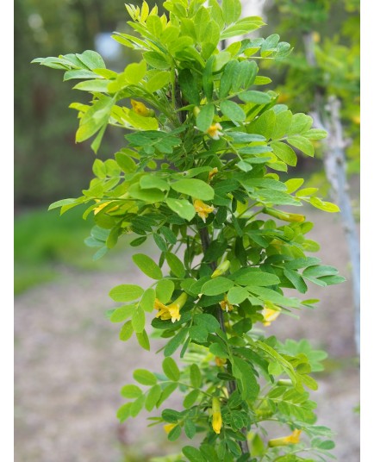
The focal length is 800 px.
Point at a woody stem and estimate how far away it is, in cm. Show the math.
Pixel: (221, 324)
Endpoints: (202, 227), (247, 453)
Apparent size = sqrt((247 - 202)^2 + (453 - 227)^2) = 230 px
Real size ≈ 14.2 cm
Distance = focal length * real size / apparent size = 800 * 14.2 / 230 = 49.4 cm
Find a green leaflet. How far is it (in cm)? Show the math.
Pixel: (147, 265)
Endpoints: (133, 255), (161, 277)
Apparent size = sqrt((161 - 133)^2 + (277 - 255)^2) = 36 px
Real size ≈ 2.1 cm
Distance = focal length * real size / apparent size = 800 * 2.1 / 36 = 46.7 cm
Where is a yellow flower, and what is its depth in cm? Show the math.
Pixel: (216, 415)
Endpoints: (215, 397), (217, 433)
Apparent size = sqrt((217 - 215)^2 + (433 - 397)^2) = 36 px
Real size ≈ 2.2 cm
Distance = focal length * real size / apparent size = 800 * 2.2 / 36 = 48.9 cm
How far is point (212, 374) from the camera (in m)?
0.55
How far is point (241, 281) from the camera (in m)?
0.45
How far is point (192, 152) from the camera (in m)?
0.47
